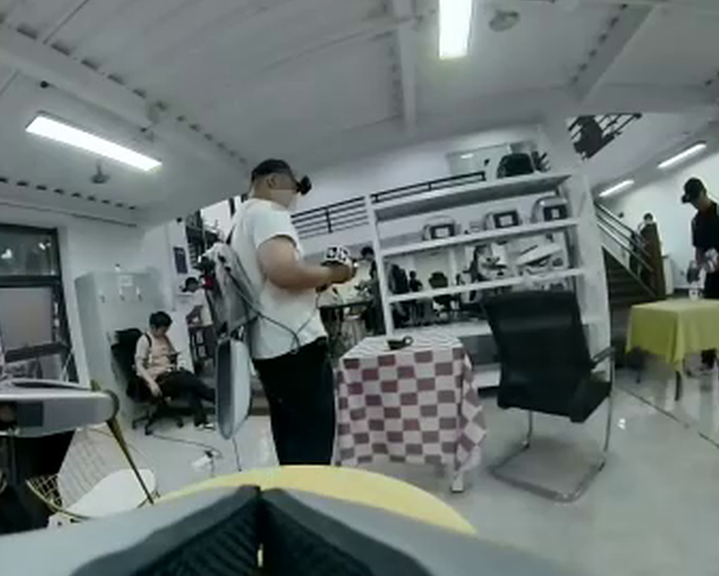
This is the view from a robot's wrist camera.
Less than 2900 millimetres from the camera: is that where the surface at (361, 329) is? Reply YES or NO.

NO.

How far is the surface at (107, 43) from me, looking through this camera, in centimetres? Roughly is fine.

Approx. 148 centimetres.

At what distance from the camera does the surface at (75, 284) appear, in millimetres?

Approx. 2939 millimetres.

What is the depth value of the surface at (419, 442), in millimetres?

Approx. 1646 millimetres.

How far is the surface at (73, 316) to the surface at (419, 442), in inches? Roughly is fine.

Approx. 165 inches.

